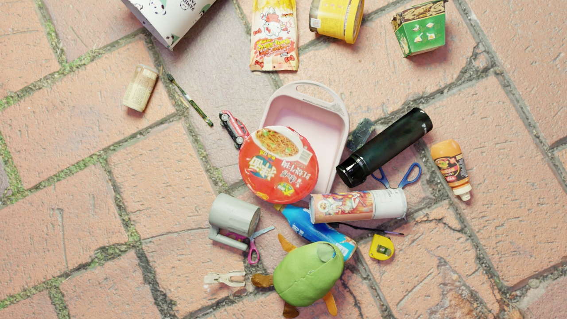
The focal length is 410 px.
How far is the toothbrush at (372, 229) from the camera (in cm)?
99.3
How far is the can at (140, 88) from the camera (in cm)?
106.2
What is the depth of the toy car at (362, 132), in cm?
100.2
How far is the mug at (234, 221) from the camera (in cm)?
99.5
